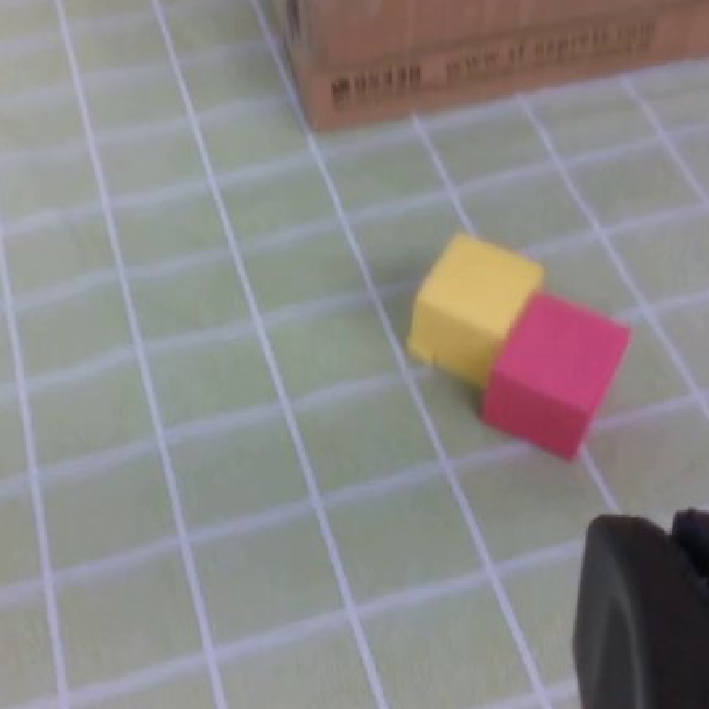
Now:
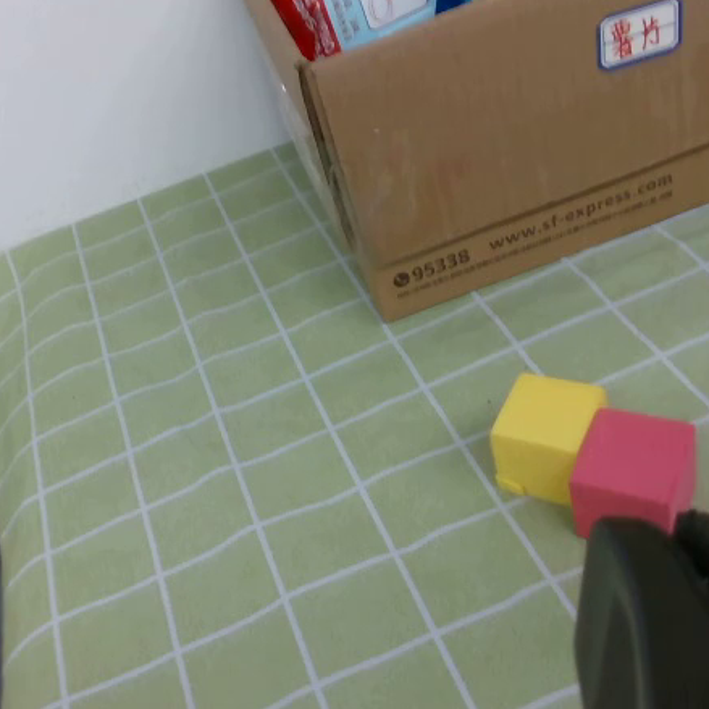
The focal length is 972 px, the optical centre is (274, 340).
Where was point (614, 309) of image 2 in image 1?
[561, 168]
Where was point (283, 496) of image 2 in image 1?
[171, 318]
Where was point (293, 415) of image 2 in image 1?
[193, 223]
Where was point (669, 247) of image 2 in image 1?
[631, 107]
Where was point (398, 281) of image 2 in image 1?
[336, 87]
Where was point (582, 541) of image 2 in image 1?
[487, 430]
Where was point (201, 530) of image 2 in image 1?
[73, 340]
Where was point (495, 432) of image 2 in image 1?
[421, 297]
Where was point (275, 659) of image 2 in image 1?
[142, 501]
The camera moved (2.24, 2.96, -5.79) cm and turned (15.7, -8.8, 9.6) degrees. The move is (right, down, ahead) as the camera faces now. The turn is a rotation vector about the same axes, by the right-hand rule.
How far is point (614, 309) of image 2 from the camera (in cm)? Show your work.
In image 1: (561, 168)
Lens distortion: small
Without the rotation = (561, 168) rotated by (-15.7, 8.8, -9.6) degrees = (713, 373)
Parallax in x = 713 - 614 = 99 px
Pixels from centre = 713 - 274 = 439 px
Depth = (focal length * move right - pixels from centre * move ahead) / parallax = (972 * 2.24 - 439 * (-5.79)) / 99 = (2177.28 - (-2541.81)) / 99 = 4719.09 / 99 = 47.7 cm
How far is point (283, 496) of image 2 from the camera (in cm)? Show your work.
In image 1: (171, 318)
Lens distortion: small
Without the rotation = (171, 318) rotated by (-15.7, 8.8, -9.6) degrees = (341, 594)
Parallax in y = 594 - 496 = 98 px
Pixels from centre = 594 - 340 = 254 px
Depth = (focal length * move down - pixels from centre * move ahead) / parallax = (972 * 2.96 - 254 * (-5.79)) / 98 = (2877.12 - (-1470.66)) / 98 = 4347.78 / 98 = 44.4 cm
